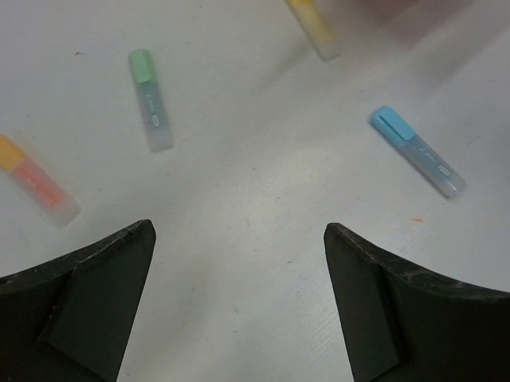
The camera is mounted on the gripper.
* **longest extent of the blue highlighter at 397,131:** 12 cm
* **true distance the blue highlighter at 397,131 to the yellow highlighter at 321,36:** 14 cm
